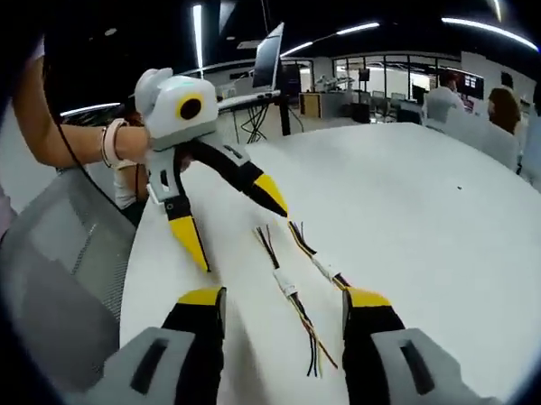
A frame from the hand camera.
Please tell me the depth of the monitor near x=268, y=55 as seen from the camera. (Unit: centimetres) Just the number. 52.6
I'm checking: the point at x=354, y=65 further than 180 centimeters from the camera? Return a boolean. True
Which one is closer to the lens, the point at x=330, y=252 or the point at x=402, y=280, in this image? point at x=402, y=280
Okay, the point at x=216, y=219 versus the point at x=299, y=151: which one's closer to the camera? point at x=216, y=219
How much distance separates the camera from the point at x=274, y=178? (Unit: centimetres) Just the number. 36.1
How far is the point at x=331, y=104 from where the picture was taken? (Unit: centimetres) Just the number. 420.8
